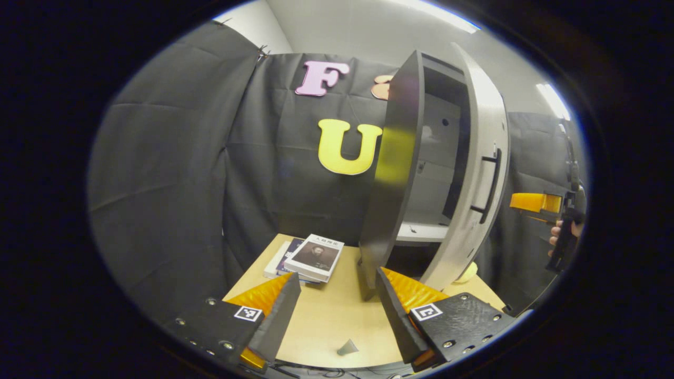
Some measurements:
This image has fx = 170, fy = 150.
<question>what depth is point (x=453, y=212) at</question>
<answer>638 mm</answer>
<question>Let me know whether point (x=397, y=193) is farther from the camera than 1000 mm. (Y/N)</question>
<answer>N</answer>
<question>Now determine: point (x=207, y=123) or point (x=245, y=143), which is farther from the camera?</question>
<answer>Point (x=245, y=143)</answer>
